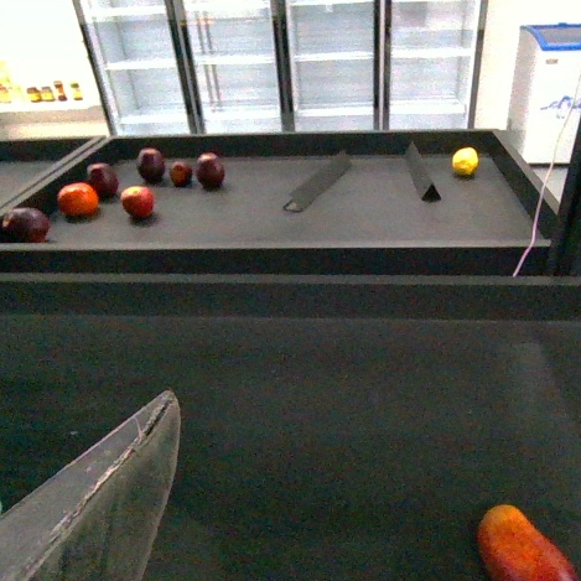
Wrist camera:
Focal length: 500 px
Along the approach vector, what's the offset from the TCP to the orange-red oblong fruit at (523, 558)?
About 7.3in
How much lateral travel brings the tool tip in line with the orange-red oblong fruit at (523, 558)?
Right by 6.0in
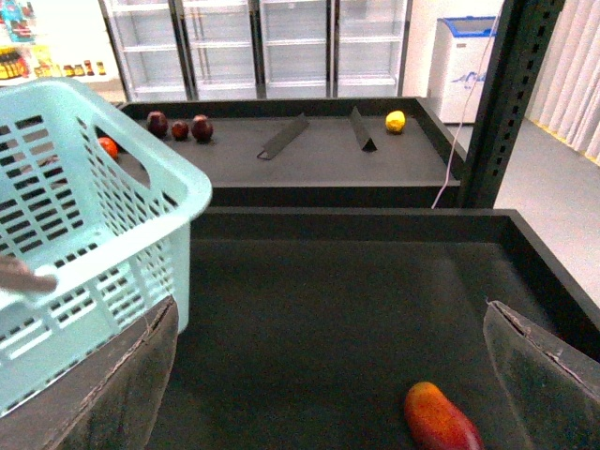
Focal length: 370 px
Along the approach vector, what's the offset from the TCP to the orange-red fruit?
About 7.5in
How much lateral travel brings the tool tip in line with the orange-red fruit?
Right by 6.2in
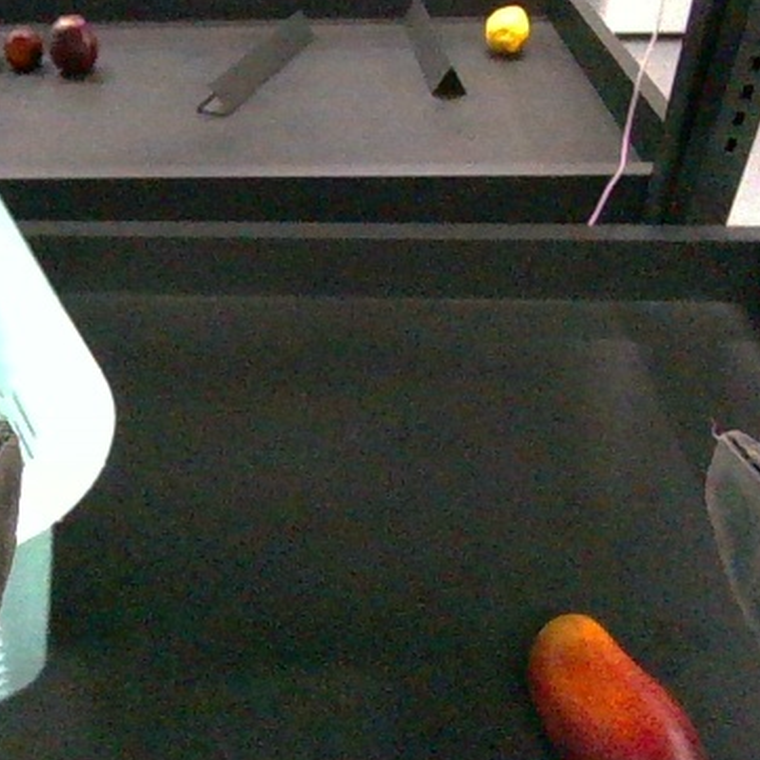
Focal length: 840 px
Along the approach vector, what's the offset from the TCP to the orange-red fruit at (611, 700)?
About 7.4in
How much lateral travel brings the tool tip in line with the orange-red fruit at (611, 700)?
Right by 6.1in
